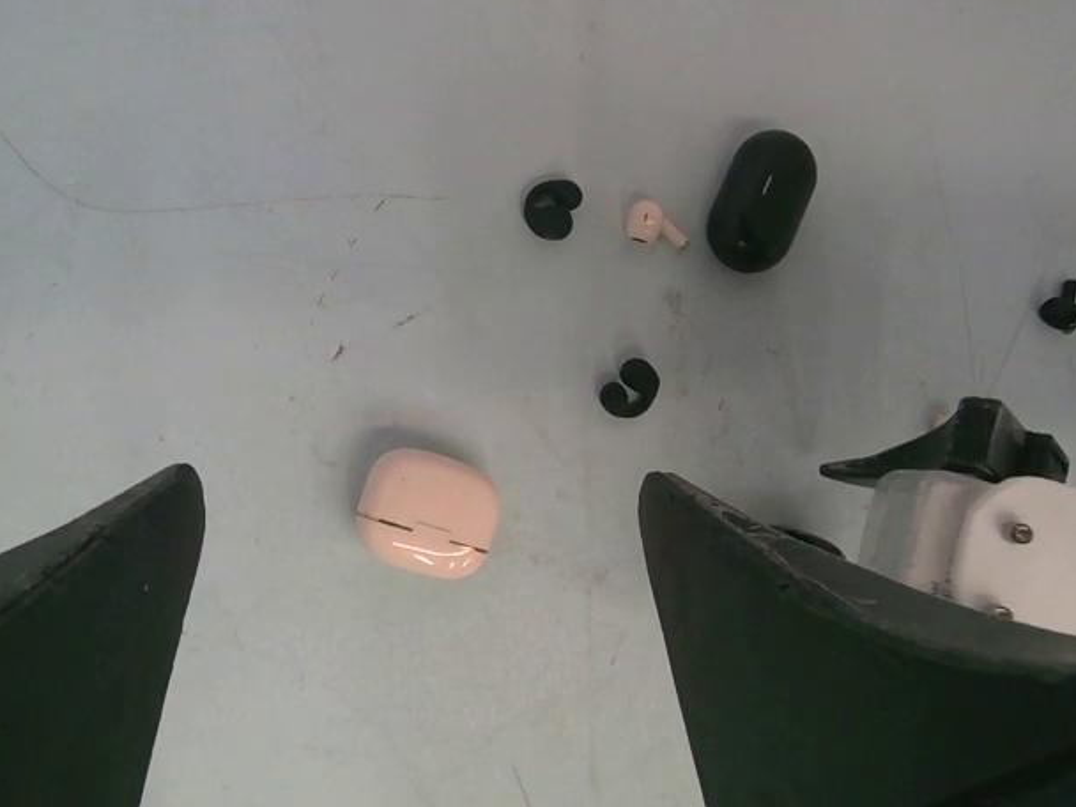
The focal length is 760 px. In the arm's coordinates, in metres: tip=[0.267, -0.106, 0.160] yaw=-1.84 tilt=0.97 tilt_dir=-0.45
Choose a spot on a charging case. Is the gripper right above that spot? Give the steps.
Charging case: pixel (429, 503)
Going straight down, the gripper lands at: (321, 470)
Gap right in the image ≈ 0.036 m
Gap up in the image ≈ -0.012 m
Image right, in the arm's axes = (cos(yaw), sin(yaw)) = (cos(-1.84), sin(-1.84)) = (-0.266, -0.964)
Image up, in the arm's axes = (-sin(yaw), cos(yaw)) = (0.964, -0.266)
Move = gap right * image right + gap up * image up = 0.036 * (-0.266, -0.964) + (-0.012) * (0.964, -0.266) = (-0.021, -0.032) m
Target = tip + move = (0.267, -0.106) + (-0.021, -0.032) = (0.246, -0.138) m
Length of the move = sqrt((-0.021)^2 + (-0.032)^2) = 0.038 m
Lined up (within 0.02 m)? 0.038 >= 0.02, so no
